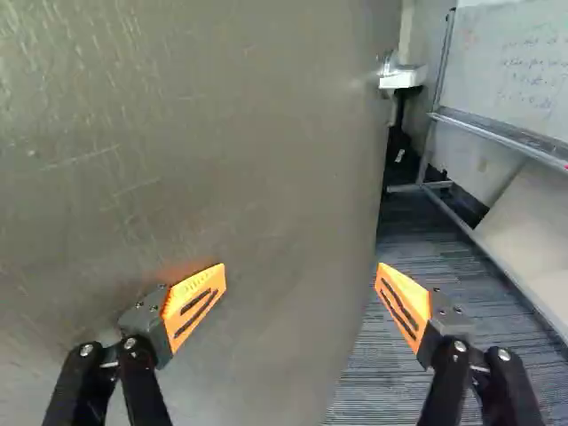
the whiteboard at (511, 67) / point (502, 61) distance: 7 cm
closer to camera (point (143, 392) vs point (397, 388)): Point (143, 392)
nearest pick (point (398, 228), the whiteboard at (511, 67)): The whiteboard at (511, 67)
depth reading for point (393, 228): 152 cm
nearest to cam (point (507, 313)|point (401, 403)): Point (401, 403)
